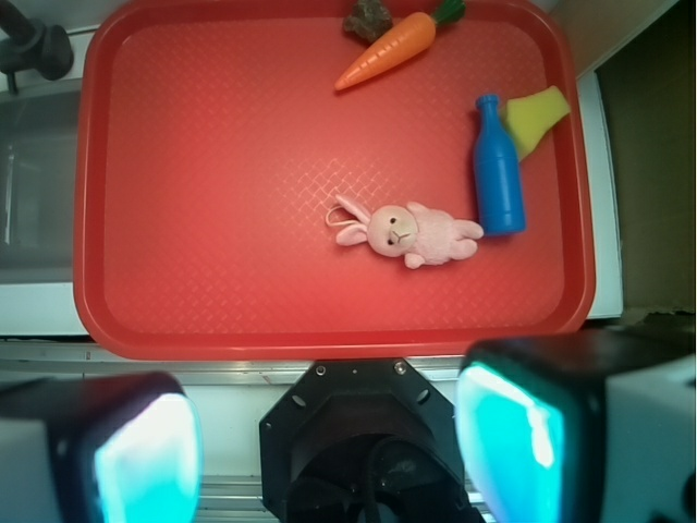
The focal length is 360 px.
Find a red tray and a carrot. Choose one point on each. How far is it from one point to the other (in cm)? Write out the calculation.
Red tray: pixel (217, 218), depth ~ 28.6 cm
Carrot: pixel (392, 46), depth ~ 27.8 cm
Gap in the image plane ~ 19.5 cm
Depth gap = 28.6 - 27.8 = 0.8 cm
Distance = sqrt(gap in the image plane**2 + depth gap**2) = sqrt(19.5**2 + 0.8**2) = 19.5 cm
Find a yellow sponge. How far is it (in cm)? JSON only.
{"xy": [536, 118], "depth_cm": 26.6}
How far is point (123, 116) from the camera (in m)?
0.290
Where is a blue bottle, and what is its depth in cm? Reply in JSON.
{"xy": [496, 173], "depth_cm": 26.5}
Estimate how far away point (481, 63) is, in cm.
29.9
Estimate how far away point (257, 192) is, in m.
0.288
